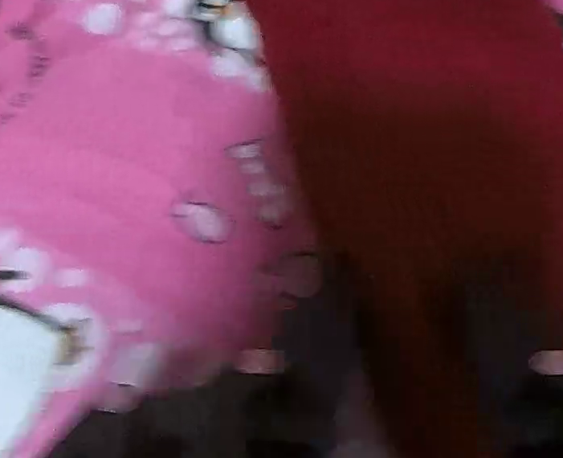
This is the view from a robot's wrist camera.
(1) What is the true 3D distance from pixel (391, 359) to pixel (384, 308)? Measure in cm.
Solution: 1.3 cm.
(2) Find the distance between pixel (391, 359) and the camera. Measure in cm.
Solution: 11.7 cm.
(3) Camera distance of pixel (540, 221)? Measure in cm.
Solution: 12.2 cm.
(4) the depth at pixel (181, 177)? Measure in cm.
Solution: 12.5 cm.
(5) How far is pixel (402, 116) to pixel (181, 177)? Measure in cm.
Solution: 6.5 cm.
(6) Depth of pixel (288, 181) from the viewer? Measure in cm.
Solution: 12.8 cm.
